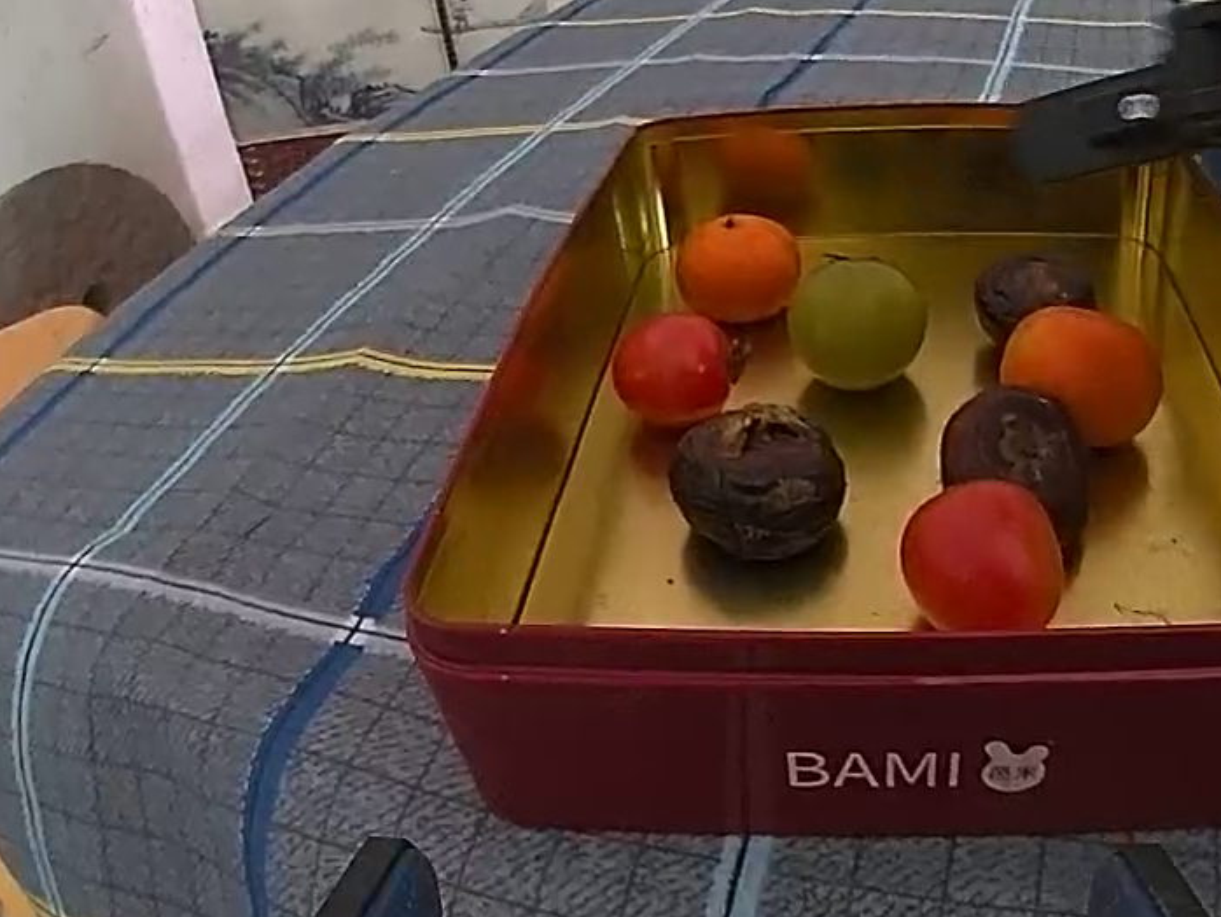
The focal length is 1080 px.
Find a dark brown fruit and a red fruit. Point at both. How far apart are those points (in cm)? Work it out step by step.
Dark brown fruit: pixel (758, 483), depth ≈ 22.9 cm
Red fruit: pixel (982, 562), depth ≈ 20.2 cm
Difference in the image plane ≈ 4.6 cm
Depth difference = 22.9 − 20.2 = 2.7 cm
Straight-line distance = √(difference in the image plane² + depth difference²) = √(4.6² + 2.7²) = 5.3 cm
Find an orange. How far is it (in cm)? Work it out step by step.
Pixel: (1099, 364)
Edge pixels: (1024, 321), (1152, 415)
Span in pixels = √((1152 − 1024)² + (415 − 321)²) = 159 px
Actual span ≈ 3.8 cm
Distance from the camera = focal length × actual span ÷ span in pixels = 1080 × 3.8 ÷ 159 = 25.8 cm
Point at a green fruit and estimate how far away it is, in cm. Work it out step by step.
Pixel: (856, 317)
Edge pixels: (809, 275), (904, 370)
Span in pixels = √((904 − 809)² + (370 − 275)²) = 134 px
Actual span ≈ 3.5 cm
Distance from the camera = focal length × actual span ÷ span in pixels = 1080 × 3.5 ÷ 134 = 28.2 cm
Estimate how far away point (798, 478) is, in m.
0.232
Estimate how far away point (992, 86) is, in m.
0.486
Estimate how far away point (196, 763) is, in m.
0.215
